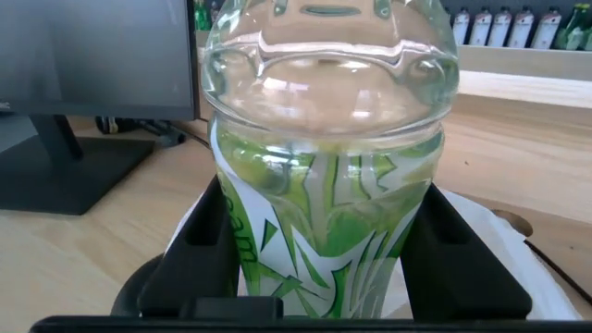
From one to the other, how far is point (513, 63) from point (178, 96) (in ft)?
1.06

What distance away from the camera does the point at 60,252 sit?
0.32m

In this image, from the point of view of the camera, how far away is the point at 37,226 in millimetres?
350

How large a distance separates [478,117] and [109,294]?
41.5 cm

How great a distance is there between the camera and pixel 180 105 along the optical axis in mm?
340

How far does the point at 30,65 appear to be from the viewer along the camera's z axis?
358mm

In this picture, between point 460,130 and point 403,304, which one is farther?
point 460,130

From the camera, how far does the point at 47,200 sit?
1.228ft

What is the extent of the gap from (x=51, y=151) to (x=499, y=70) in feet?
1.85

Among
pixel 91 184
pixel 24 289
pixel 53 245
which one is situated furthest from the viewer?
pixel 91 184

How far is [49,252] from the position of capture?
0.31 metres

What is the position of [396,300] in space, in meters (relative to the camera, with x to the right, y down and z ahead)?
(0.084, 0.111, 0.244)

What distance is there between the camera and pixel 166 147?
49.7 centimetres

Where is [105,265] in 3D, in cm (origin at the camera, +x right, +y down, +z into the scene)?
(-18.7, 10.1, 29.7)

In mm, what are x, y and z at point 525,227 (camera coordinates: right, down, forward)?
(257, 69, 330)

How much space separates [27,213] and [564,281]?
1.926 feet

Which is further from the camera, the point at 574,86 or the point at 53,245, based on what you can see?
the point at 53,245

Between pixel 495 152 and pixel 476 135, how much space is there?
0.095ft

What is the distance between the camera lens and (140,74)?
13.29 inches

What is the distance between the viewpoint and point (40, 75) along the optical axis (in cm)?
36.0

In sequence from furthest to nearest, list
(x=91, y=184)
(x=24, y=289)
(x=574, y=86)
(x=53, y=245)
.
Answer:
(x=91, y=184) > (x=53, y=245) > (x=24, y=289) > (x=574, y=86)

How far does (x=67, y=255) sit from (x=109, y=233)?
0.04 meters

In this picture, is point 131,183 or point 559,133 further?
point 131,183
